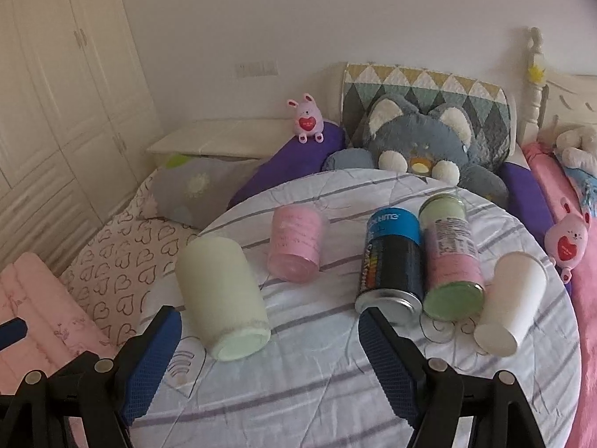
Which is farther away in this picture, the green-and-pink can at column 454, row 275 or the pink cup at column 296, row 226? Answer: The pink cup.
